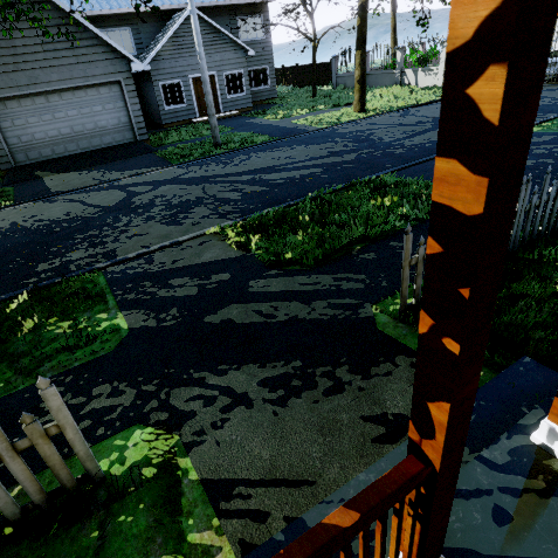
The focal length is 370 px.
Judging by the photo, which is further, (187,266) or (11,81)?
(11,81)

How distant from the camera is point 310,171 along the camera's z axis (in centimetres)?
1059

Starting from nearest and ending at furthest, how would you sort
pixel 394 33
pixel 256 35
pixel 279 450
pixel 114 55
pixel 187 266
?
pixel 279 450 → pixel 187 266 → pixel 114 55 → pixel 256 35 → pixel 394 33

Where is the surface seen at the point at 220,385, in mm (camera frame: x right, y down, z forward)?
(-583, 1046, 3647)

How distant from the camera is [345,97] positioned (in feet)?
72.5

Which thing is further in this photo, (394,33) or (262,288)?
(394,33)

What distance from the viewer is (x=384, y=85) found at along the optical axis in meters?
24.8

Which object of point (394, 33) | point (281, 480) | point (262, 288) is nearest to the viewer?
point (281, 480)

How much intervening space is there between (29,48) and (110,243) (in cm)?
1137

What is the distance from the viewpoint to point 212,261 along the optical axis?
615 centimetres

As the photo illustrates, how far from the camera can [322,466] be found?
9.06ft

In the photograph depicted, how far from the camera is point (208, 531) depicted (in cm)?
245

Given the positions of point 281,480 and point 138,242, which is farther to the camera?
point 138,242

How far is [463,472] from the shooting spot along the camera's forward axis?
222 centimetres

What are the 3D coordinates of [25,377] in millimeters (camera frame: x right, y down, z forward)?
(-2863, 1106, 4068)

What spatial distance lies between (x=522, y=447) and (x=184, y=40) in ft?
79.1

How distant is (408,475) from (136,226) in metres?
8.14

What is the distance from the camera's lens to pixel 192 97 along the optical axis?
21.9 metres

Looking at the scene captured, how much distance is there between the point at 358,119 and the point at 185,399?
16.7 meters

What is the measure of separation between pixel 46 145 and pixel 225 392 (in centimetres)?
1593

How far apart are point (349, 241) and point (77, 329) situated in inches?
164

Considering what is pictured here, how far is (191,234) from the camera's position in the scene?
7571 mm

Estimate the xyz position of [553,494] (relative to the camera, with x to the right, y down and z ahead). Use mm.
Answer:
(1460, 1149, 2073)
